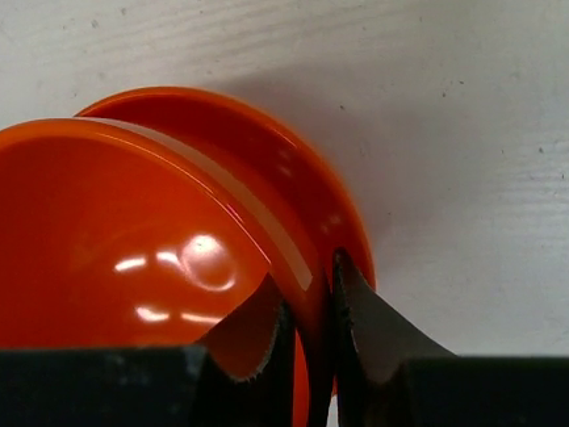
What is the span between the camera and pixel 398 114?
17.5 centimetres

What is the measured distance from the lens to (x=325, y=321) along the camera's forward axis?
118mm

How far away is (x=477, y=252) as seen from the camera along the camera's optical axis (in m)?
0.184

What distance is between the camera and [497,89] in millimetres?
162

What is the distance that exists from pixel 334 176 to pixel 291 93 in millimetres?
55

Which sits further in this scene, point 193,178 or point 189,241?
point 189,241

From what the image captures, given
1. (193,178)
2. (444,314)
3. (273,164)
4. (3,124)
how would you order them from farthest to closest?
(3,124) > (444,314) > (273,164) > (193,178)

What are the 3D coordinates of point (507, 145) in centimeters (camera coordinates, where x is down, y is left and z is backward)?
(-2.3, -7.5, -16.7)

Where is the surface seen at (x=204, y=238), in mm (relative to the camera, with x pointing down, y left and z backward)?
(8, 26, -170)

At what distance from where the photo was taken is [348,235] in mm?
144

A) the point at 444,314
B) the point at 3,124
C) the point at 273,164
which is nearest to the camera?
the point at 273,164

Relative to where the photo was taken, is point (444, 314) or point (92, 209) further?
point (444, 314)

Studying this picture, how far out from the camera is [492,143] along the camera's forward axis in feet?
0.553

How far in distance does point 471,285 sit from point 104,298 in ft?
0.423

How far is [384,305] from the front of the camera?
0.335 feet

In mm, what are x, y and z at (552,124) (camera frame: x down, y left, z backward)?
(-29, -87, -161)

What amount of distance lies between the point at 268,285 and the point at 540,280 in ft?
0.378

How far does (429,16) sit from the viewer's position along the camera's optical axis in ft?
0.526

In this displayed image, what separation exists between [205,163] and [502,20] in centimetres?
10.7

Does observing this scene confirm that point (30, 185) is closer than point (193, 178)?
No

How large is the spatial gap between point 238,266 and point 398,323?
0.279ft

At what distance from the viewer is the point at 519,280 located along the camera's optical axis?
0.599ft

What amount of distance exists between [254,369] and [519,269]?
5.57 inches
